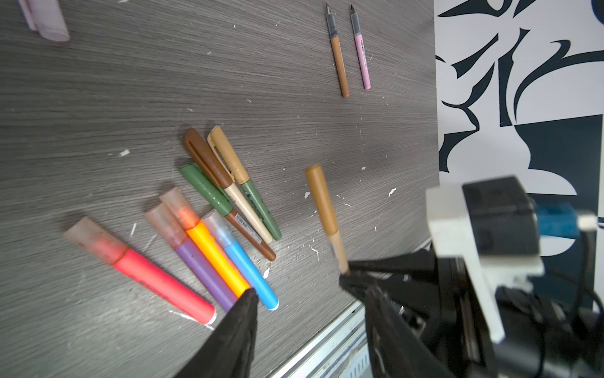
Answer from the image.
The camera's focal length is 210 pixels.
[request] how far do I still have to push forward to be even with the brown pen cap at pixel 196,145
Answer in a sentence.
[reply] The gripper's remaining advance to be level with the brown pen cap at pixel 196,145 is 12.3 centimeters.
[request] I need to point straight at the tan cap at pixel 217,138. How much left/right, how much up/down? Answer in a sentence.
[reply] Aiming the tool tip at the tan cap at pixel 217,138 without moving forward requires 8.6 centimeters to the left and 3.1 centimeters up.
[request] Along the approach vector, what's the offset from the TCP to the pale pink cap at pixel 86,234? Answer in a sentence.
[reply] For the fingertips to be even with the pale pink cap at pixel 86,234, the arm must advance 5.5 centimeters.
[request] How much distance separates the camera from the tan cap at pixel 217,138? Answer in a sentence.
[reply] The camera is separated from the tan cap at pixel 217,138 by 20.1 centimeters.
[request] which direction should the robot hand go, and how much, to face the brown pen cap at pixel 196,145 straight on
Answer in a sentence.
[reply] For the TCP to aim directly at the brown pen cap at pixel 196,145, the required in-plane correction is 10.0 centimeters to the left and 2.9 centimeters up.
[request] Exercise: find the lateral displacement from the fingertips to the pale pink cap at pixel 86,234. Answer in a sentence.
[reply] The TCP must translate sideways to align with the pale pink cap at pixel 86,234, by 15.3 centimeters to the left.
